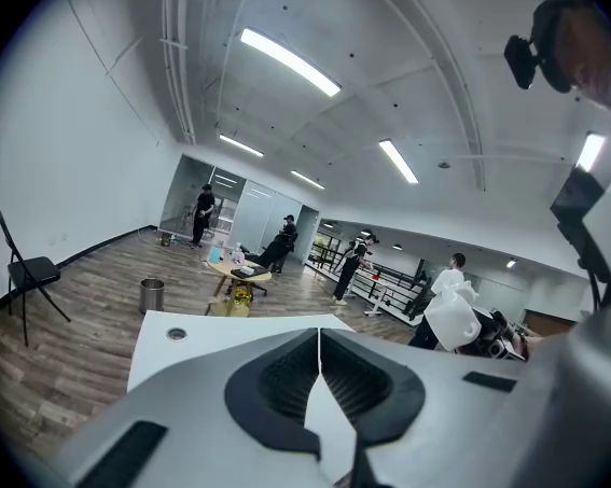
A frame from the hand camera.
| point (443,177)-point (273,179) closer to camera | Point (443,177). |
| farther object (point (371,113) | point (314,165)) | Point (314,165). |
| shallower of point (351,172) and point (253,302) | Point (253,302). |
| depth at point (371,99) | 210 cm. |
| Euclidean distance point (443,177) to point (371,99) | 246 cm. |
